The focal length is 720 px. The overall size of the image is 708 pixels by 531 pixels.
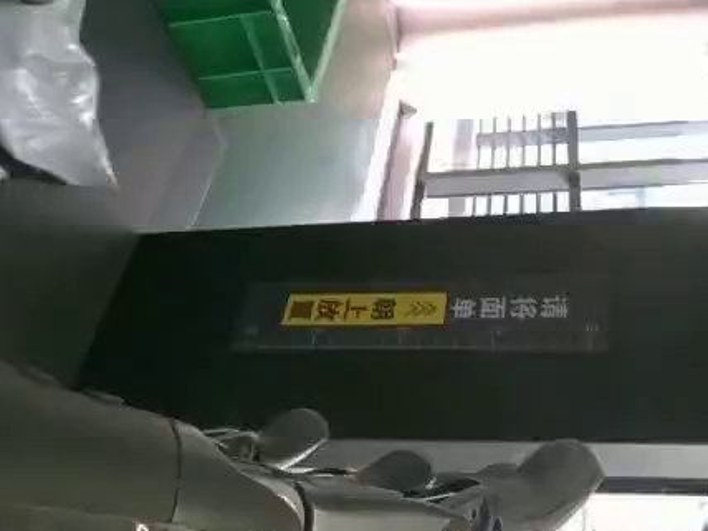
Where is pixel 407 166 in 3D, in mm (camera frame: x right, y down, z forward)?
(273, -489, 3552)

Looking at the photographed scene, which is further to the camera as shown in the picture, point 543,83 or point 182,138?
point 543,83

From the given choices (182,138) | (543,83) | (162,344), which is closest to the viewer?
(162,344)

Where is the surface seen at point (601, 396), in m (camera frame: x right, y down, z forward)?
(0.113, 0.060, 0.318)

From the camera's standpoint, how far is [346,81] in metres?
1.079

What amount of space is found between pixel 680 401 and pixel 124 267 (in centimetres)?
33.5

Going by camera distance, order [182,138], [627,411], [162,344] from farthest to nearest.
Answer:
[182,138], [162,344], [627,411]

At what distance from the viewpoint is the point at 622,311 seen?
34.1cm

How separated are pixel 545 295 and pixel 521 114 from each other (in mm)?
3496

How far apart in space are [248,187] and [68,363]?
309 mm

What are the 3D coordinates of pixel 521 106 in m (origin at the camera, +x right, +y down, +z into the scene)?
(0.840, -0.790, 3.528)

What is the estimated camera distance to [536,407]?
0.323 meters

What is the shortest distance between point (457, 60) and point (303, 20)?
2.894m

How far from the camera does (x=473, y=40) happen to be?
3.270 metres

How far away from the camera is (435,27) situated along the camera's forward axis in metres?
3.429

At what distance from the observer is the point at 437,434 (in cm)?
32.8

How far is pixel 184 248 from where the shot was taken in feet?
1.494

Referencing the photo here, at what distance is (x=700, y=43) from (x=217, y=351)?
316.8cm

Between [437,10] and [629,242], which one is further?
[437,10]

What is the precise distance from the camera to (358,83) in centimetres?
114.8

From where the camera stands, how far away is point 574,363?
33.1 centimetres

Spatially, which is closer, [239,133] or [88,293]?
[88,293]

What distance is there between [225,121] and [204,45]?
98 mm
